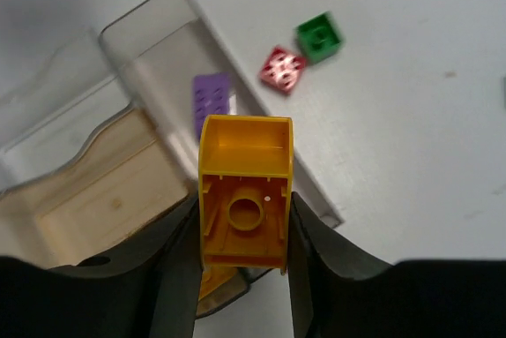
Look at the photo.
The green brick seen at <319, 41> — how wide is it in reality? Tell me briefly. The green brick seen at <319, 41> measures 0.035 m across.
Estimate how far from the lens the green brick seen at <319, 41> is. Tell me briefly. From the viewpoint of this photo, the green brick seen at <319, 41> is 0.305 m away.
